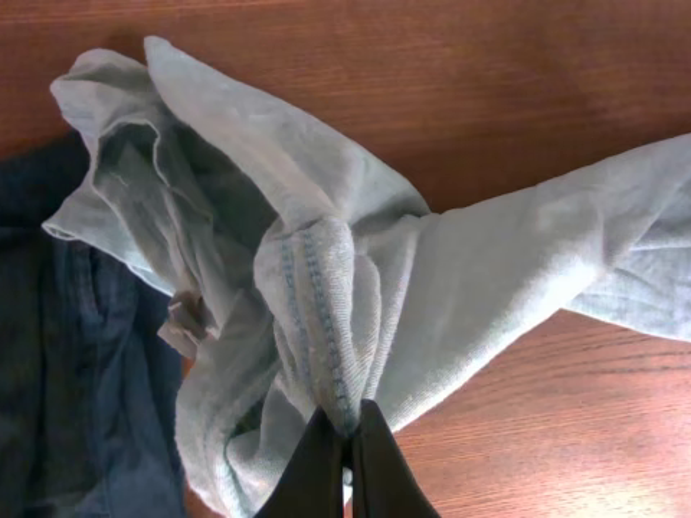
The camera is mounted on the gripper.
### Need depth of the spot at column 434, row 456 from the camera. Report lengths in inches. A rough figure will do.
~12 in.

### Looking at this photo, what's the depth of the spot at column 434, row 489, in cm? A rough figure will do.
~30 cm.

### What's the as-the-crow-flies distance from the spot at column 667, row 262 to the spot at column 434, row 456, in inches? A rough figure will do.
~8 in.

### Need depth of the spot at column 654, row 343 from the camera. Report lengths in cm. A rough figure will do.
~31 cm.

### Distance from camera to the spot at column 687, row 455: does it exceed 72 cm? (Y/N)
N.

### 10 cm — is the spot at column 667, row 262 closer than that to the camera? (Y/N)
N.

